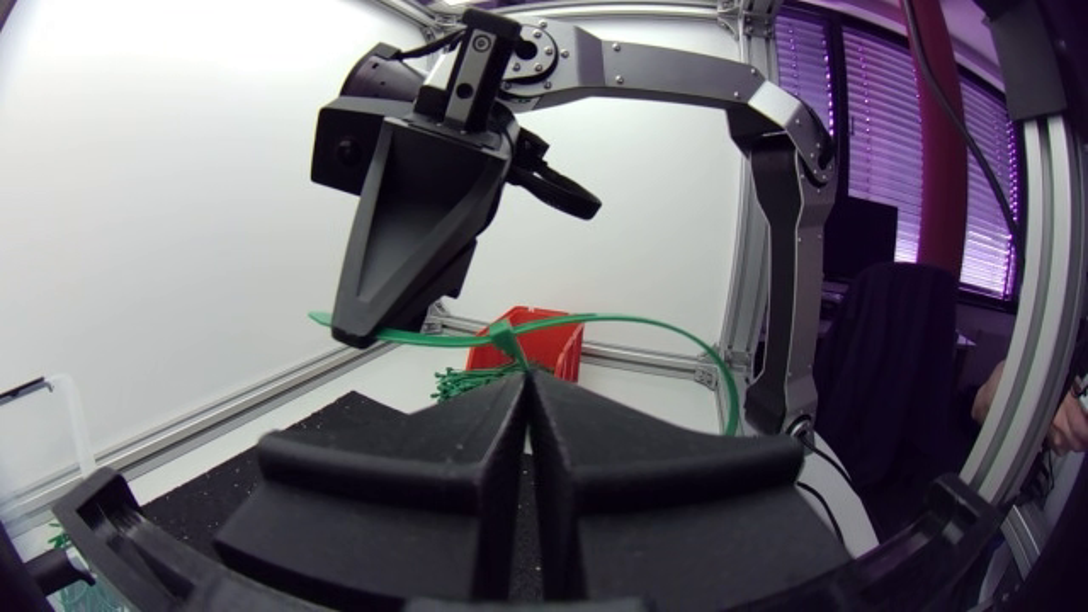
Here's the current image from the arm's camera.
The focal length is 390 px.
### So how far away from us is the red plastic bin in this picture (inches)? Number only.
28.4

